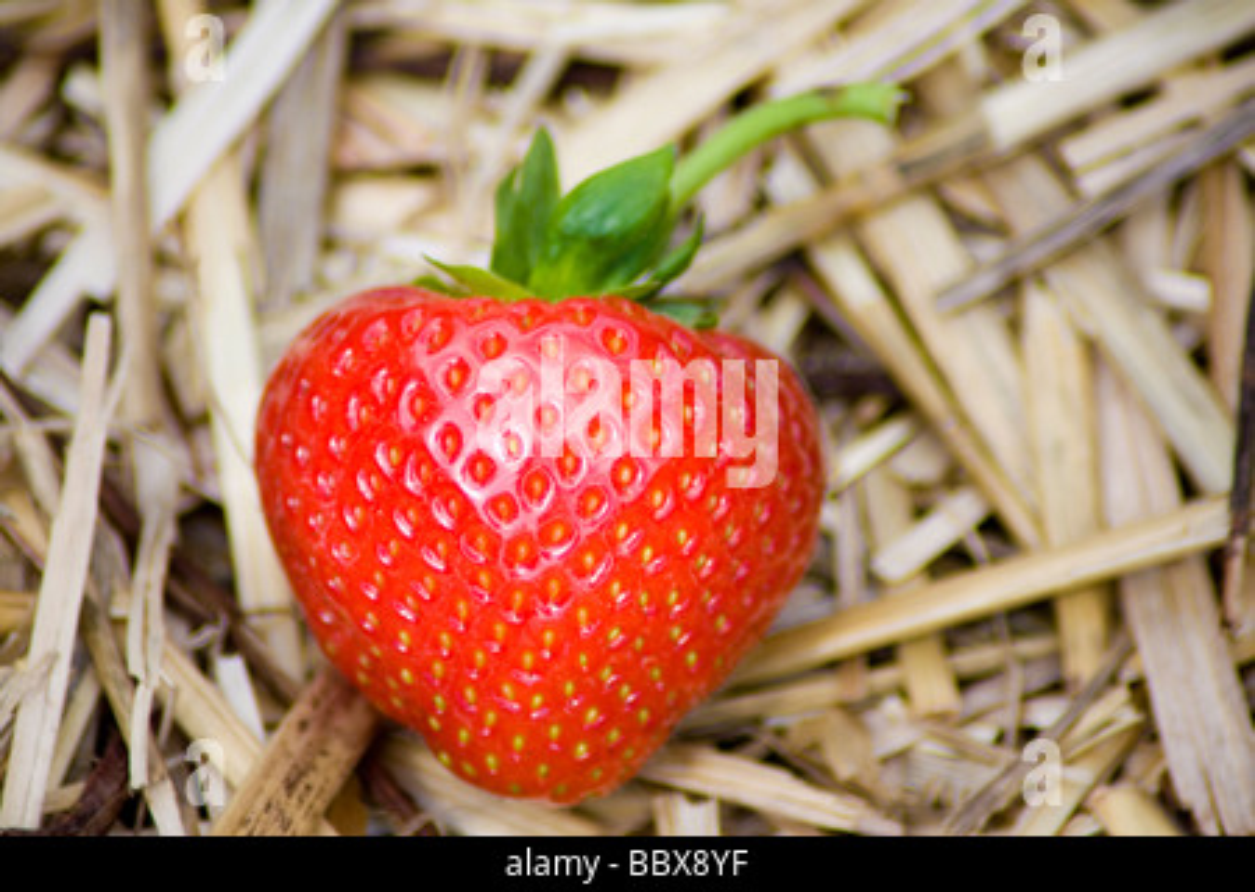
Input: Estimate the distance between the camera and the strawberry at column 542, row 483. Use cm. Write numbers in words.
Output: thirteen centimetres
Input: What's the depth to the green calyx (cm)? Write numbers in words.
Output: thirteen centimetres
Input: Checking: how far is the spot at column 698, row 413 from my camera right now (cm)? Write numbers in words.
Output: thirteen centimetres
Input: How far from the camera would you say the strawberry leaf at column 525, row 210 is (cm)? Write numbers in words.
Output: fourteen centimetres
Input: Compute the depth of the spot at column 598, row 425 in camera coordinates. Use cm. Write numbers in words.
Output: thirteen centimetres
